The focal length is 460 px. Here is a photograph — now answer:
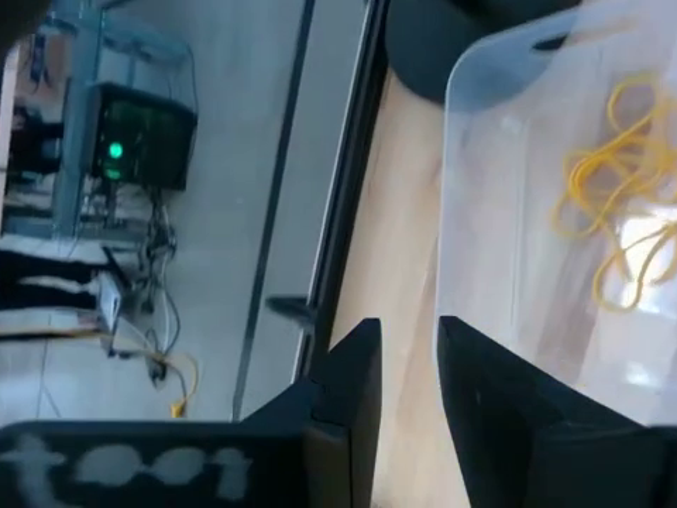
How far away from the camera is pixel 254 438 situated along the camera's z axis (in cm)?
3.5

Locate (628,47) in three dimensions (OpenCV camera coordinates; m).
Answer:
(0.176, -0.126, 0.264)

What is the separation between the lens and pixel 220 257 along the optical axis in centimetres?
237.3

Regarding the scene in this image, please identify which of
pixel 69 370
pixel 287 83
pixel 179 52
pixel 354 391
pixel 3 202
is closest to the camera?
pixel 354 391

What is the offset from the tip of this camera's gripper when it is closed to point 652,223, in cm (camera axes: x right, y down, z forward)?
(16.2, -3.8, 14.0)

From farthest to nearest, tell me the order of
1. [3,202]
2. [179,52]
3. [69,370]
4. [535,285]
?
[69,370] > [179,52] > [3,202] > [535,285]

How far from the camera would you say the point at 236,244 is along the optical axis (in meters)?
2.279

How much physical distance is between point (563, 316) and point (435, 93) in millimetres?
185

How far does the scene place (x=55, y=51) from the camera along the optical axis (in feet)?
9.285

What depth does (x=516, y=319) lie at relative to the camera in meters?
0.305

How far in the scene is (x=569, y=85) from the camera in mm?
290

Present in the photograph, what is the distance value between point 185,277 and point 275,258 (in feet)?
2.792

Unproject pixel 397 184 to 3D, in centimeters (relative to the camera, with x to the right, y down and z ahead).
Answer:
(5.1, -6.1, 39.6)

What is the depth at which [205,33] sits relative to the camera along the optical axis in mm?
2687

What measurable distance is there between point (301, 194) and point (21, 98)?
1.947 metres

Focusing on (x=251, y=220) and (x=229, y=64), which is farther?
(x=229, y=64)

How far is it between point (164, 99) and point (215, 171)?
513mm

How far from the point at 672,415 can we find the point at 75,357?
171.51 inches

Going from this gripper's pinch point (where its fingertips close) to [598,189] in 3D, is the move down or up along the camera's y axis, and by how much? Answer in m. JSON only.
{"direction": "up", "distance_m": 0.060}

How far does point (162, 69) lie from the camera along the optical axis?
120.77 inches

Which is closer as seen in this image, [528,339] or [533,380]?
[533,380]

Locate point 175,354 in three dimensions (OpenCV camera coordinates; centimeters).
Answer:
(-92.0, 57.3, 265.3)

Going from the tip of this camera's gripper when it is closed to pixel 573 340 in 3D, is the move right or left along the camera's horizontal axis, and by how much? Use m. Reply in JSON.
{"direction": "right", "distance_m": 0.130}

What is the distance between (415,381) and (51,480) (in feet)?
1.147

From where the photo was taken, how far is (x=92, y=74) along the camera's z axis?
8.281 ft

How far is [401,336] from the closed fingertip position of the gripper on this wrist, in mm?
278

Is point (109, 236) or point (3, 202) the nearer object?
point (3, 202)
